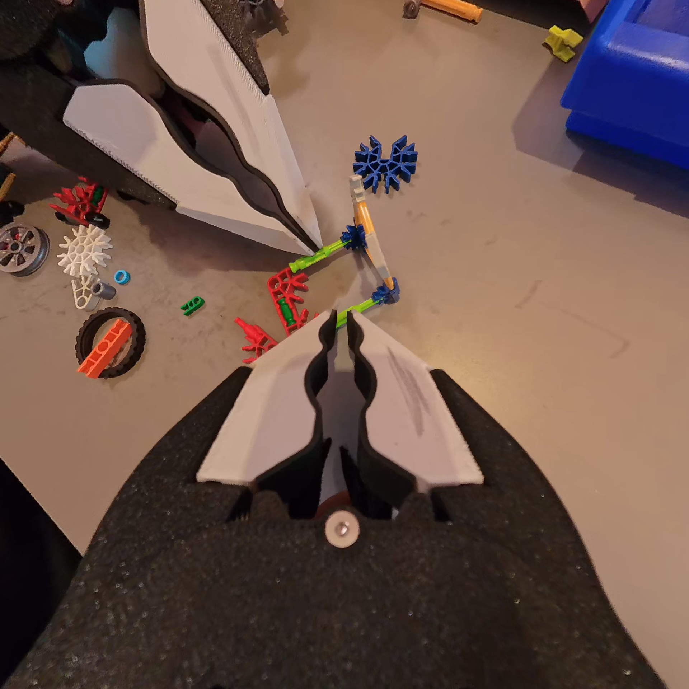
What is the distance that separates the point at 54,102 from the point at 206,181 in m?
0.05

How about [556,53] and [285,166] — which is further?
[556,53]

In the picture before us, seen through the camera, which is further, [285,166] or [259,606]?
[285,166]

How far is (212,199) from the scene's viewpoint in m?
0.12

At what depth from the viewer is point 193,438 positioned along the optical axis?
2.83 inches

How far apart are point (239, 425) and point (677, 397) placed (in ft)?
0.62

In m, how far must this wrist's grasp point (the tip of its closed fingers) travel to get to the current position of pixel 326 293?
0.03

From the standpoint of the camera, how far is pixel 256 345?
0.17 metres

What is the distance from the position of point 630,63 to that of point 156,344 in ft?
0.86

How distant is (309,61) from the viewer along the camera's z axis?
0.20 m

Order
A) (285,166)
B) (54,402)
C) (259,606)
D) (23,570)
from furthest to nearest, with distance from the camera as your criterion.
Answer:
1. (23,570)
2. (54,402)
3. (285,166)
4. (259,606)

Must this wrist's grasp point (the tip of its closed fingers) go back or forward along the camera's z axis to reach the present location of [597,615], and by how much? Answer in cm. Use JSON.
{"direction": "back", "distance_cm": 10.8}

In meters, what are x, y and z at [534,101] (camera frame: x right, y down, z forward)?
(0.111, -0.141, 0.168)

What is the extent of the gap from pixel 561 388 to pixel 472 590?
0.13m

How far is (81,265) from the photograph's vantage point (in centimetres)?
19.5

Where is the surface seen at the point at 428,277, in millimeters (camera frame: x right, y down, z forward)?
(47, -38, 162)

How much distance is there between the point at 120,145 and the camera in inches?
4.26

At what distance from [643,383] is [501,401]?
6.3 cm

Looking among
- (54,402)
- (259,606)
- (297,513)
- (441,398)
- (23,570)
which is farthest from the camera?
(23,570)

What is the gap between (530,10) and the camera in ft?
0.58

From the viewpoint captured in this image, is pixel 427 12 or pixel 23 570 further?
pixel 23 570

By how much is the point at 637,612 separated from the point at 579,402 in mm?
87

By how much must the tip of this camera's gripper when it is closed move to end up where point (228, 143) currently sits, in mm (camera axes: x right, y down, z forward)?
(-81, -124, 48)

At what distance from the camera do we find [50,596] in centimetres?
25.4

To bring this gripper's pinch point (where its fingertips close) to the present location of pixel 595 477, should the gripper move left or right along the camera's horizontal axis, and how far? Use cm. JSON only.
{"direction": "right", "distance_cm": 11.4}

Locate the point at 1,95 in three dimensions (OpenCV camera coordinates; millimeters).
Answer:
(-113, -82, 95)

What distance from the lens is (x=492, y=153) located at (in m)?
0.17
